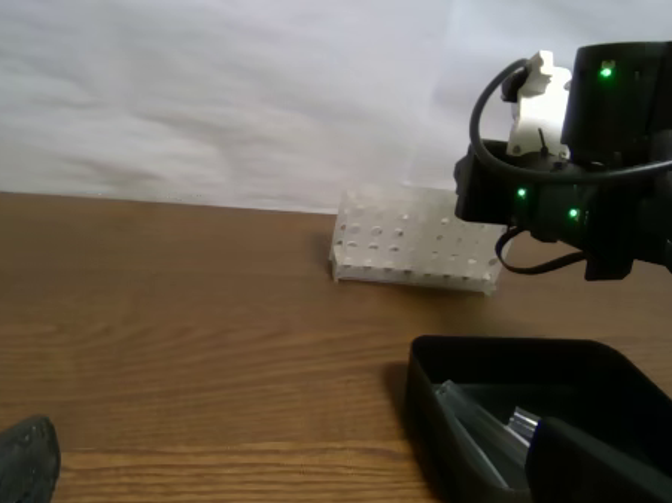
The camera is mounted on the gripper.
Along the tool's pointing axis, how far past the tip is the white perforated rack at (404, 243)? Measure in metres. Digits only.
0.386
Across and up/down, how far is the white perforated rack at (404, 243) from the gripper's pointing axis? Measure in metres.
right by 0.092, then down by 0.121
